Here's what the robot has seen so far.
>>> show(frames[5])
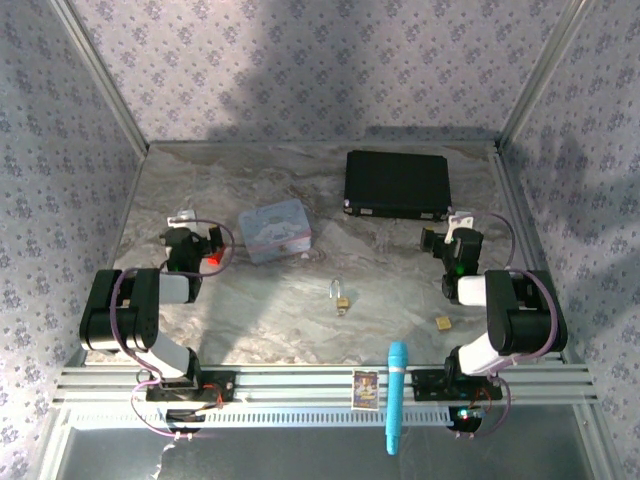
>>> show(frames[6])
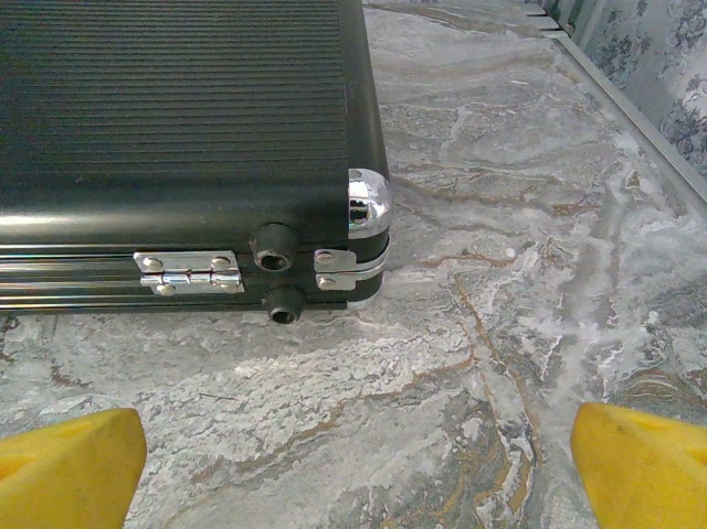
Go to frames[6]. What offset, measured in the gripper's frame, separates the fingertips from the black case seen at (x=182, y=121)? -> The move is 5.9 centimetres left, 5.3 centimetres up and 8.1 centimetres forward.
